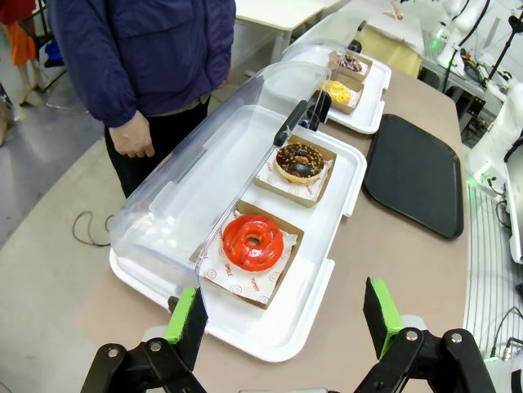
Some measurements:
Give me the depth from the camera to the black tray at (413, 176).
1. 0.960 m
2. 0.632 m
2
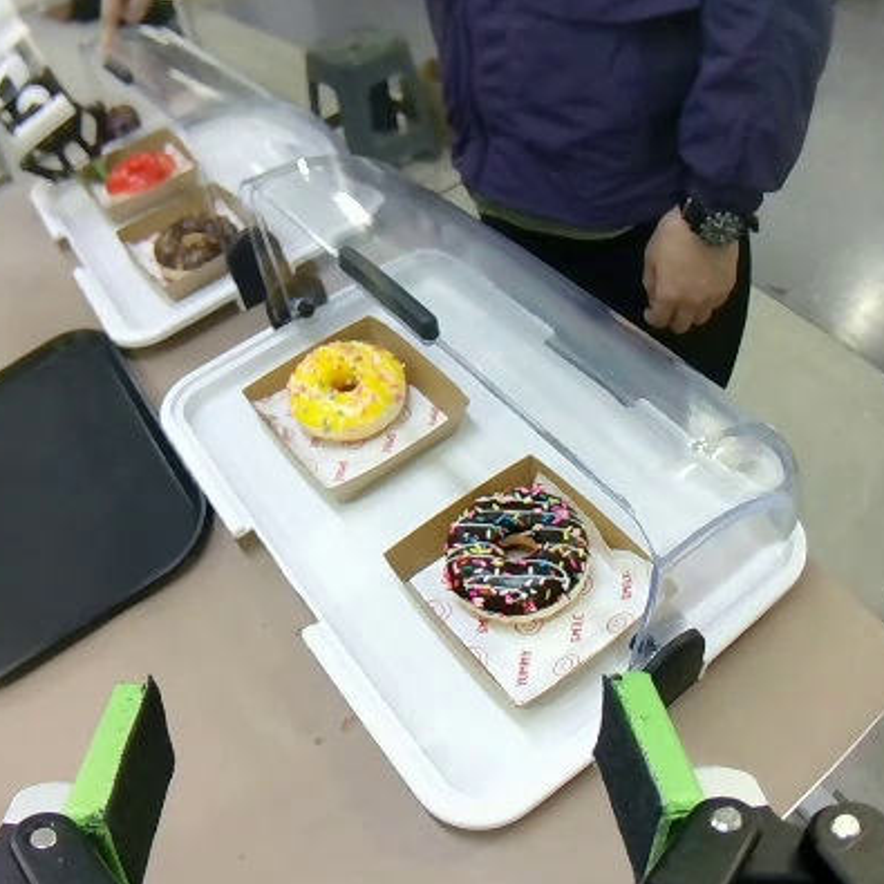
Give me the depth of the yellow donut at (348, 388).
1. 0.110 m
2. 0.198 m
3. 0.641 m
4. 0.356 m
3
